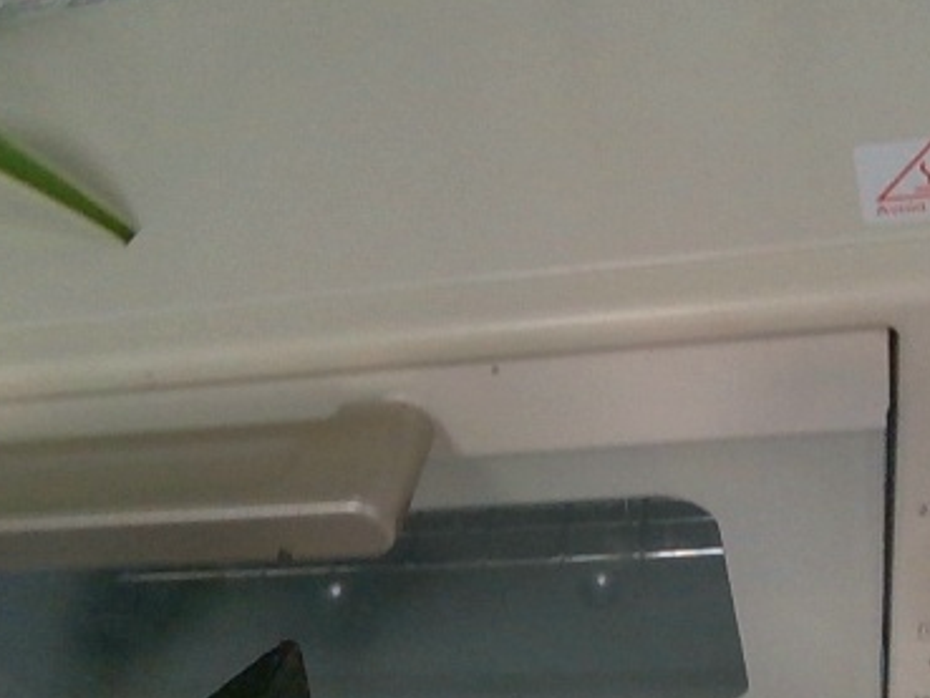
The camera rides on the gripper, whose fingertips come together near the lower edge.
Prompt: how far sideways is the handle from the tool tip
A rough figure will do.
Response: Left: 9 cm.

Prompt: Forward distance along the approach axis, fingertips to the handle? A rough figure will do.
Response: 7 cm.

